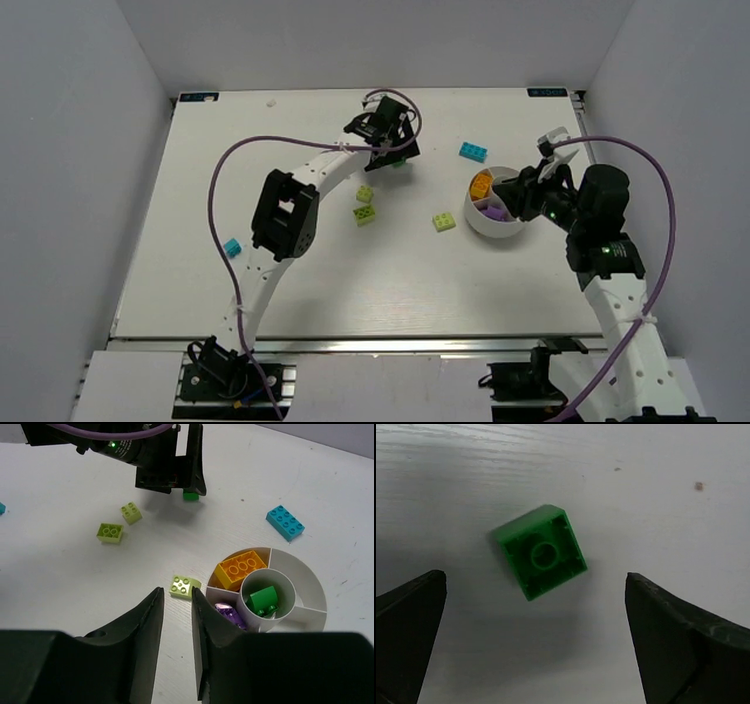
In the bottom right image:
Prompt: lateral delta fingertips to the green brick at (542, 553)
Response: 0.4 cm right.

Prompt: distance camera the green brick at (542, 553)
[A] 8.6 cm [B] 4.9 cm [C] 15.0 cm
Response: [C]

